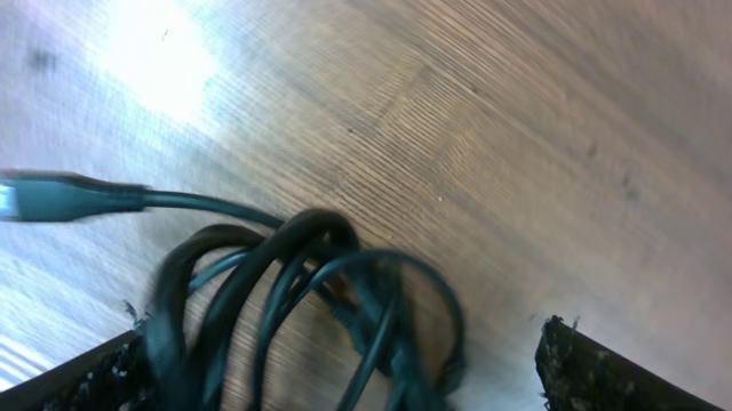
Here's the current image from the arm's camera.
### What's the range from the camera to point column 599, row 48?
Around 8.1in.

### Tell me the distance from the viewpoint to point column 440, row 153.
That's 7.6in.

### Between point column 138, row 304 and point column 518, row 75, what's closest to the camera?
Point column 138, row 304, I think.

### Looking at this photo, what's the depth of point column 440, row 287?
7.6in or so.

